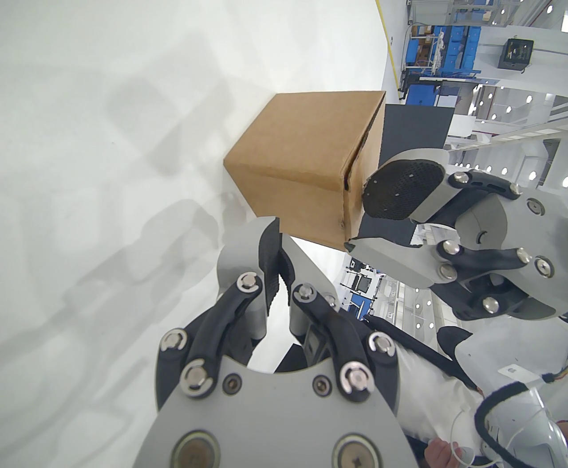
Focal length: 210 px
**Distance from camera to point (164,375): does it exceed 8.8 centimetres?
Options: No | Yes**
No

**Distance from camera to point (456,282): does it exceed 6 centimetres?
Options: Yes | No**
Yes

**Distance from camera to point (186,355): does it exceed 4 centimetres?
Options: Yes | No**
Yes

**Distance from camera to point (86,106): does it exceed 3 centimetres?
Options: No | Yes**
Yes

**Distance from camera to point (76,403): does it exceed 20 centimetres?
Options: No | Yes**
No

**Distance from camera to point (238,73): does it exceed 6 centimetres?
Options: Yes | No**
Yes

